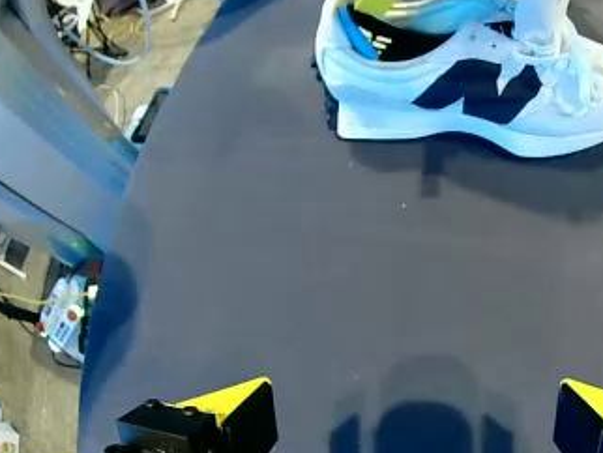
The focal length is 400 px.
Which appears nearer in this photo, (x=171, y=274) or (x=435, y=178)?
(x=435, y=178)

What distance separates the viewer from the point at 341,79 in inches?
11.17

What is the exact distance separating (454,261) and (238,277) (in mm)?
174

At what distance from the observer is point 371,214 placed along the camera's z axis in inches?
12.19

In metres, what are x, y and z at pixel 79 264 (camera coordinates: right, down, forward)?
(-0.585, 0.087, 0.902)

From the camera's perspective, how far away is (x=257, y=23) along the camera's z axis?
466 millimetres

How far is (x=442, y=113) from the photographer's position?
28.6 cm

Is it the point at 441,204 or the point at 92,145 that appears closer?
the point at 441,204

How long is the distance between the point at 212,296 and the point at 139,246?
109 millimetres

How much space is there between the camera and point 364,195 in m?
0.318

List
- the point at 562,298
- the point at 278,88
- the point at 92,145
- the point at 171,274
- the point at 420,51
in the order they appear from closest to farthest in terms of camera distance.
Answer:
the point at 562,298 → the point at 420,51 → the point at 171,274 → the point at 278,88 → the point at 92,145

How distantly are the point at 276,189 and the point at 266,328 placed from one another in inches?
4.70

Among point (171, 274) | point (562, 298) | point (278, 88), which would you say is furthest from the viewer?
point (278, 88)

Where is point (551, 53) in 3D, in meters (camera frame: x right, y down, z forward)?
(0.165, -0.127, 0.215)

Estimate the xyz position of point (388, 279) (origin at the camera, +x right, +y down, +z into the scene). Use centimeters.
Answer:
(6.4, 4.0, 28.5)

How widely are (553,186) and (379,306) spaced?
0.172m

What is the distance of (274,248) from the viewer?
12.83 inches

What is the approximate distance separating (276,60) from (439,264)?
0.958ft

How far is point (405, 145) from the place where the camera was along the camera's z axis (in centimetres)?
32.5

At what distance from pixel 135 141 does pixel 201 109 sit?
0.771 meters

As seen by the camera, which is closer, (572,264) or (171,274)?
(572,264)

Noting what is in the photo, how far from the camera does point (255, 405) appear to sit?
105 mm

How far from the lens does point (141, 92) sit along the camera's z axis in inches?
71.15
